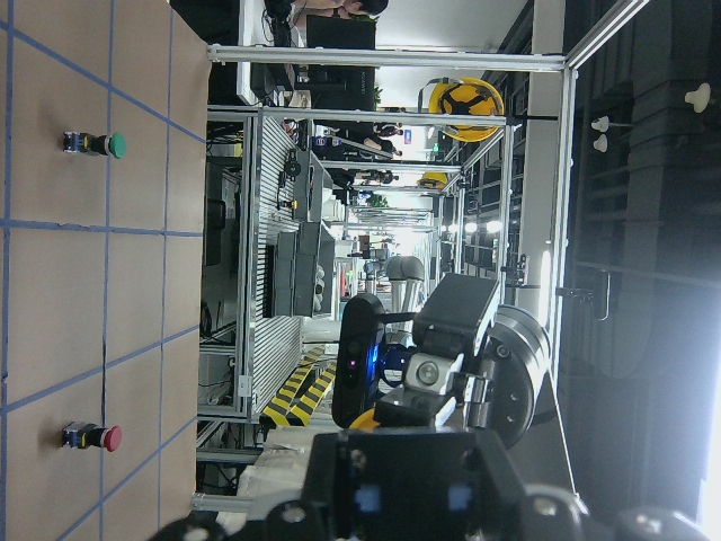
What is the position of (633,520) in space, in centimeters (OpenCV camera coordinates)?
(5.4, 4.9, 10.4)

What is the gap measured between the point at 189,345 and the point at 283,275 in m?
0.877

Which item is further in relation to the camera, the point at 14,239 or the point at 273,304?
the point at 273,304

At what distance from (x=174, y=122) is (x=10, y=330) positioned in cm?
62.7

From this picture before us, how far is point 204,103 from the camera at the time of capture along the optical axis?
1.321 meters

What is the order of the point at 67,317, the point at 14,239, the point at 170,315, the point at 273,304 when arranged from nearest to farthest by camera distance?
the point at 14,239 → the point at 67,317 → the point at 170,315 → the point at 273,304

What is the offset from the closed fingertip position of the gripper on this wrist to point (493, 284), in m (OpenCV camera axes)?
(0.046, -0.052, 0.074)

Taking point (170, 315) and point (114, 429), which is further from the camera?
point (170, 315)

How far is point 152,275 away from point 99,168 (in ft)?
0.920

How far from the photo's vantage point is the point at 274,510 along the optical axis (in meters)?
0.112

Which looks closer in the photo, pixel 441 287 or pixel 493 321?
pixel 441 287

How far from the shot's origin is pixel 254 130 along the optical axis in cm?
192.5

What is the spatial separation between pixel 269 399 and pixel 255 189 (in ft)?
3.086

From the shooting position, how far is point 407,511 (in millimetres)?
130

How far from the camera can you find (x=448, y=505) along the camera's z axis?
13.0cm

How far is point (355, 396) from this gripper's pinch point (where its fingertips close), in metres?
0.167

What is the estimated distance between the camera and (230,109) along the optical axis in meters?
1.913

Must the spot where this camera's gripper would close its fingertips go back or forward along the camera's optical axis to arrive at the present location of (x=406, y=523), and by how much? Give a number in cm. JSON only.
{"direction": "back", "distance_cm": 3.1}

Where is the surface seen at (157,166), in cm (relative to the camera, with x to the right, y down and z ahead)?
(-42.4, -21.9, 107.3)

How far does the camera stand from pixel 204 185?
1.349 m

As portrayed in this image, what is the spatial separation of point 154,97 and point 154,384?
1.951ft

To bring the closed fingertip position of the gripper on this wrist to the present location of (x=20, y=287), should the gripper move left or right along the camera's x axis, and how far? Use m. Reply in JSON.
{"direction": "left", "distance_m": 0.463}

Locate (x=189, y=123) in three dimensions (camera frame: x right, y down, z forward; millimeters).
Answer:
(-411, -353, 1236)

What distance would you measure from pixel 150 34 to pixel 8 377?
68.7 cm

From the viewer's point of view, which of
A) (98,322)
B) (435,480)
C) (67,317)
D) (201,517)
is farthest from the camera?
(98,322)

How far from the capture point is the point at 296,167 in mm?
2445

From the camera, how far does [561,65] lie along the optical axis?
4.381 feet
